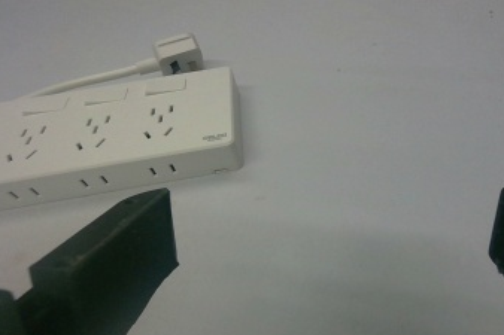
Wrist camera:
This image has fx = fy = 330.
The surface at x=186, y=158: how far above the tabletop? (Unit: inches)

Its height is 0.7 in.

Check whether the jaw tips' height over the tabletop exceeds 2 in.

yes

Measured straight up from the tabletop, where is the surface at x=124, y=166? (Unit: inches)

Its height is 0.8 in.

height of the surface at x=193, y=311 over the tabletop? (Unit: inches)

Its height is 0.0 in.

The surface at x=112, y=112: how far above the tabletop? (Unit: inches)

Its height is 1.0 in.

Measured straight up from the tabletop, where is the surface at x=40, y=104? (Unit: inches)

Its height is 1.0 in.

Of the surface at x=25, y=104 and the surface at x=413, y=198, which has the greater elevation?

The surface at x=25, y=104 is higher.

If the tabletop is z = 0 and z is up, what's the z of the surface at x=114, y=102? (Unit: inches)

It's 1.0 in up.

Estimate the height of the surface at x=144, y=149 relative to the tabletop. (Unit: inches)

Its height is 1.0 in.

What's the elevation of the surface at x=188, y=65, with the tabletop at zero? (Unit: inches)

Its height is 0.6 in.

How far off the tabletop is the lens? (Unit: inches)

The camera is at 6.6 in.

